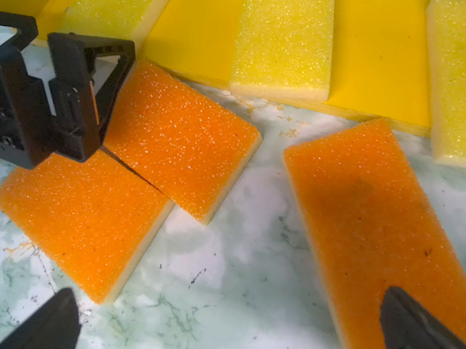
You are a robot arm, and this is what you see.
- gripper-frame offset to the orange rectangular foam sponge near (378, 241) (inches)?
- right: 3.5 inches, down: 1.6 inches, forward: 2.6 inches
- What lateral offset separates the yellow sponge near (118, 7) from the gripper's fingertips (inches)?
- left: 3.4 inches
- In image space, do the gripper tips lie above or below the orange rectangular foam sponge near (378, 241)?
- below
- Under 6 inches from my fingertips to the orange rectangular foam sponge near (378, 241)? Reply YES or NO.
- YES
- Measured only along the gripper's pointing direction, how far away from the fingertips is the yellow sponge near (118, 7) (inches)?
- 8.5 inches
